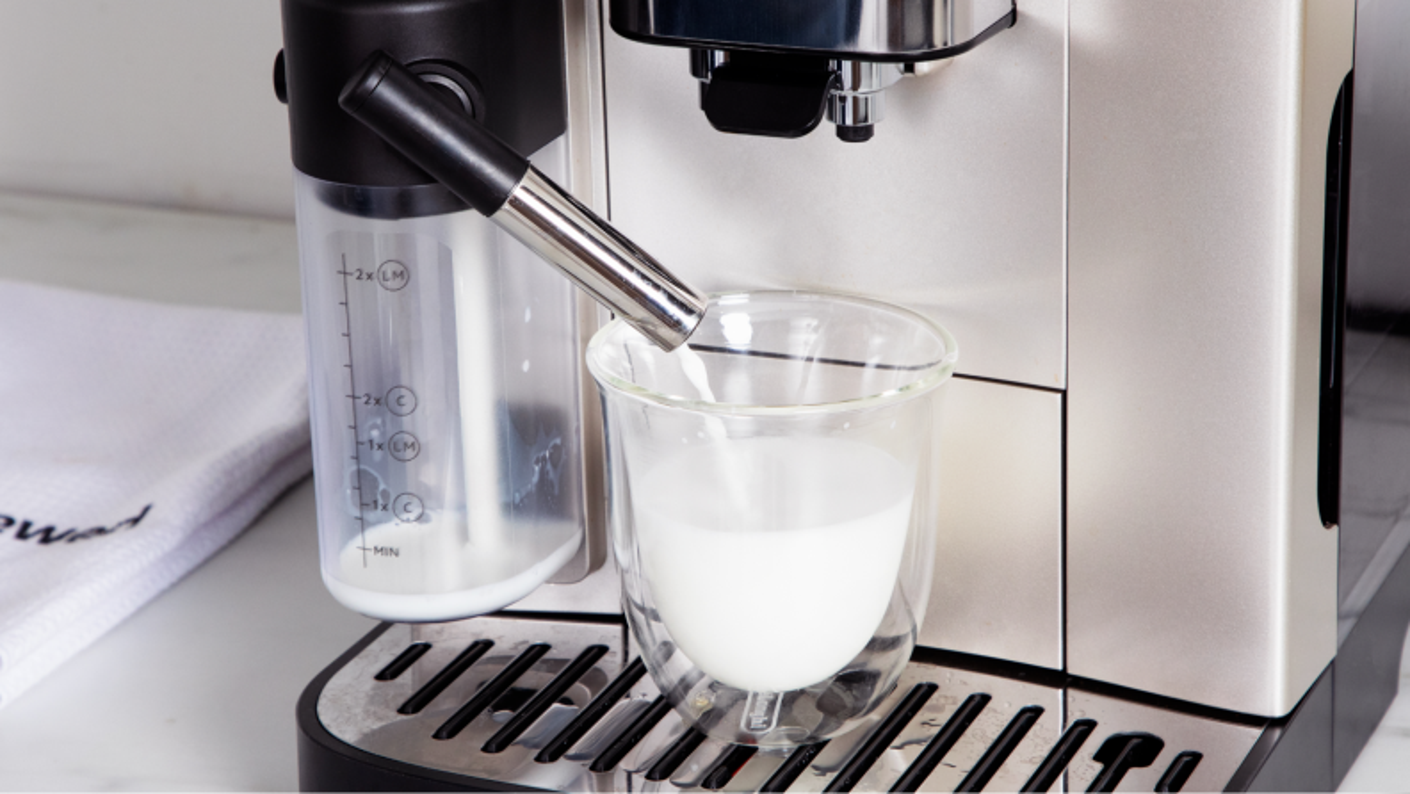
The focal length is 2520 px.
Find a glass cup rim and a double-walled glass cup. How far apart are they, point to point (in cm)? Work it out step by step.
Glass cup rim: at (748, 408), depth ≈ 56.8 cm
Double-walled glass cup: at (777, 506), depth ≈ 57.9 cm
Gap across the image ≈ 2.4 cm
Depth gap = 57.9 - 56.8 = 1.1 cm
Total distance = √(gap across the image² + depth gap²) = √(2.4² + 1.1²) = 2.6 cm
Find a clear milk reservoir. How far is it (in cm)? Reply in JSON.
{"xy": [438, 401], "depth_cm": 62.3}
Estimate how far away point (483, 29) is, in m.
0.590
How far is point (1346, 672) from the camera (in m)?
0.656
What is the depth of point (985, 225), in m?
0.612
